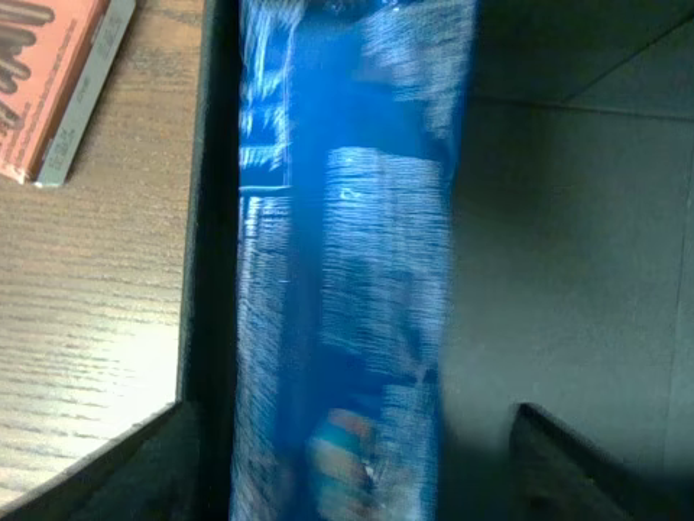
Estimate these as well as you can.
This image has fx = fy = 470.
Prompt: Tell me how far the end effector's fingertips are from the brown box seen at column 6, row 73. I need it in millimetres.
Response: 153

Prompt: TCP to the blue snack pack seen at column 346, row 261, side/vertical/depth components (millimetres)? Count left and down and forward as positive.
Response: (0, -38, -2)

